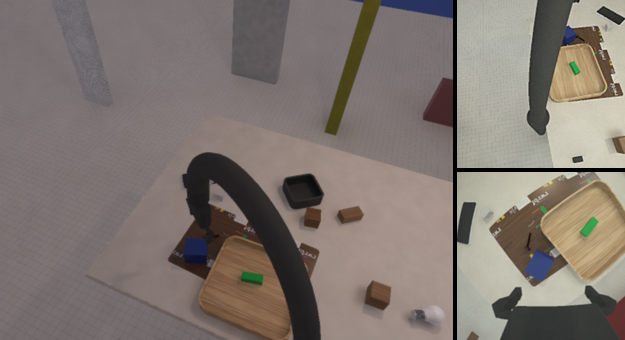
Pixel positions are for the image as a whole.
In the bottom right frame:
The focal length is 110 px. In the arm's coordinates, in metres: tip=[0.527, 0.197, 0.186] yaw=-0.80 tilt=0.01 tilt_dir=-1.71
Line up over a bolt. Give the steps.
Bolt: pixel (528, 243)
Spot straight below the gripper: (550, 264)
Offset right in the picture: about -0.062 m
Offset up in the picture: about 0.051 m
Picture right, in the arm's axes = (cos(yaw), sin(yaw)) = (cos(-0.80), sin(-0.80)) = (0.697, -0.717)
Picture up, in the arm's axes = (-sin(yaw), cos(yaw)) = (0.717, 0.697)
Move = offset right * picture right + offset up * picture up = -0.062 * (0.697, -0.717) + 0.051 * (0.717, 0.697) = (-0.007, 0.080) m
Target = tip + move = (0.527, 0.197) + (-0.007, 0.080) = (0.520, 0.277) m
Distance to move = sqrt((-0.007)^2 + 0.080^2) = 0.080 m
Lined up to begin with (within 0.02 m)? 0.080 >= 0.02, so no
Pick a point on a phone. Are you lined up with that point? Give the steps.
Phone: pixel (466, 222)
Spot straight below the gripper: (550, 264)
Offset right in the picture: about -0.285 m
Offset up in the picture: about 0.139 m
Picture right, in the arm's axes = (cos(yaw), sin(yaw)) = (cos(-0.80), sin(-0.80)) = (0.697, -0.717)
Picture up, in the arm's axes = (-sin(yaw), cos(yaw)) = (0.717, 0.697)
Move = offset right * picture right + offset up * picture up = -0.285 * (0.697, -0.717) + 0.139 * (0.717, 0.697) = (-0.099, 0.301) m
Target = tip + move = (0.527, 0.197) + (-0.099, 0.301) = (0.428, 0.498) m
Distance to move = sqrt((-0.099)^2 + 0.301^2) = 0.317 m
Lined up (within 0.02 m)? 0.317 >= 0.02, so no
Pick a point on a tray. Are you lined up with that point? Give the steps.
Tray: pixel (601, 238)
Spot straight below the gripper: (550, 264)
Offset right in the picture: about 0.162 m
Offset up in the picture: about 0.067 m
Picture right, in the arm's axes = (cos(yaw), sin(yaw)) = (cos(-0.80), sin(-0.80)) = (0.697, -0.717)
Picture up, in the arm's axes = (-sin(yaw), cos(yaw)) = (0.717, 0.697)
Move = offset right * picture right + offset up * picture up = 0.162 * (0.697, -0.717) + 0.067 * (0.717, 0.697) = (0.161, -0.069) m
Target = tip + move = (0.527, 0.197) + (0.161, -0.069) = (0.688, 0.128) m
Distance to move = sqrt(0.161^2 + (-0.069)^2) = 0.175 m
Lined up (within 0.02 m)? 0.175 >= 0.02, so no
